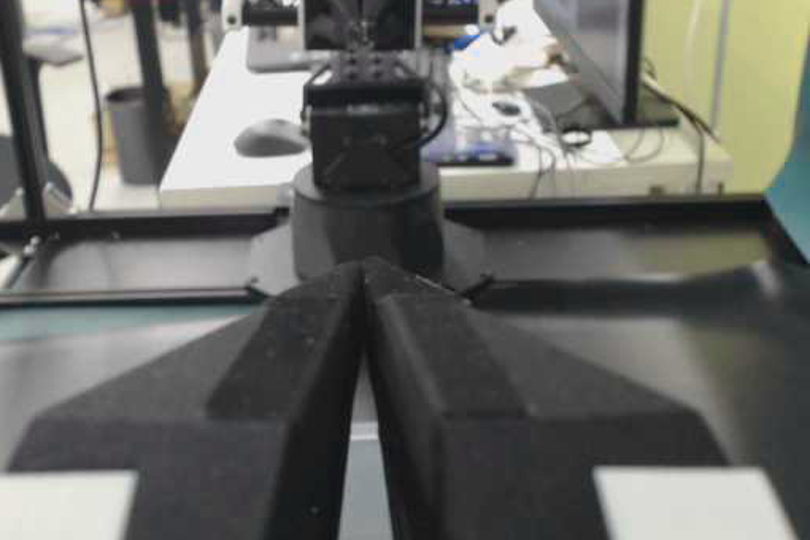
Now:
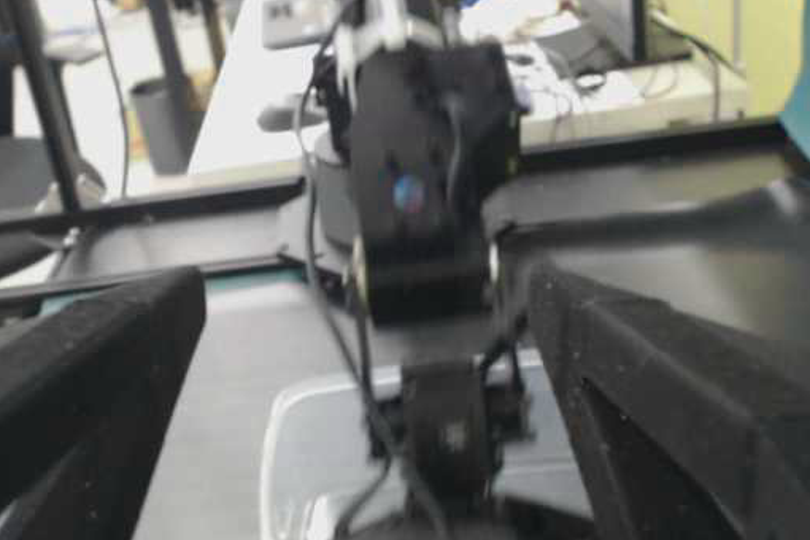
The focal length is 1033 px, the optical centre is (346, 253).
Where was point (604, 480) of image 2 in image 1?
on the gripper
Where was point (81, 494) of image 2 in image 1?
on the gripper
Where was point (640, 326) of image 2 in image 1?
on the gripper
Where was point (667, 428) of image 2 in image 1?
on the gripper
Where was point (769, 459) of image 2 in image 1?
on the gripper
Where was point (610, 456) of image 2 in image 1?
on the gripper
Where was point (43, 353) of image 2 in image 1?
on the gripper
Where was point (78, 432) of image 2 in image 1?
on the gripper
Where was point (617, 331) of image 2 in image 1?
on the gripper
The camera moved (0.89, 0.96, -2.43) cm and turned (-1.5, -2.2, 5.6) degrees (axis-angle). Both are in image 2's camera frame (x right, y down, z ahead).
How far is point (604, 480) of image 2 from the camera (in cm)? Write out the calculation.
Same point in image 1: it moves with the camera, so can't triangulate
Depth ≈ 12.5 cm
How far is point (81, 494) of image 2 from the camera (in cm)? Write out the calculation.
Same point in image 1: it moves with the camera, so can't triangulate
Depth ≈ 12.4 cm
